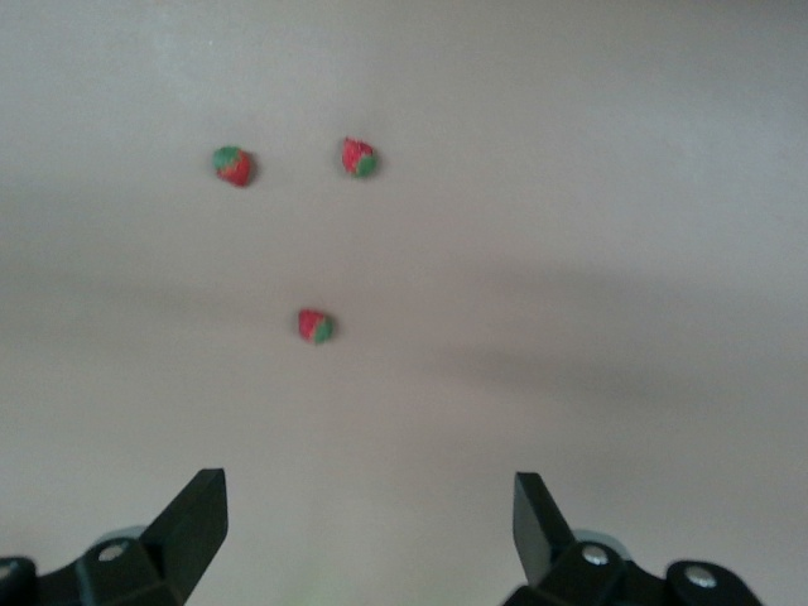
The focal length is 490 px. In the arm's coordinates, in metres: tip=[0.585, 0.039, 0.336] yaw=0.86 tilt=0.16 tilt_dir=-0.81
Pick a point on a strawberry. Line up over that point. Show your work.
Strawberry: at (231, 163)
Going straight down, the gripper lands at: (397, 274)
Error right in the picture ≈ -0.147 m
Error up in the picture ≈ 0.107 m
Picture right, in the arm's axes = (cos(yaw), sin(yaw)) = (cos(0.86), sin(0.86)) = (0.652, 0.758)
Picture up, in the arm's axes = (-sin(yaw), cos(yaw)) = (-0.758, 0.652)
Move = error right × picture right + error up × picture up = -0.147 × (0.652, 0.758) + 0.107 × (-0.758, 0.652) = (-0.177, -0.042) m
New position = tip + move = (0.585, 0.039) + (-0.177, -0.042) = (0.408, -0.003) m
Length of the move = √((-0.177)² + (-0.042)²) = 0.182 m
Lined up to begin with (within 0.02 m)? 0.182 ≥ 0.02, so no
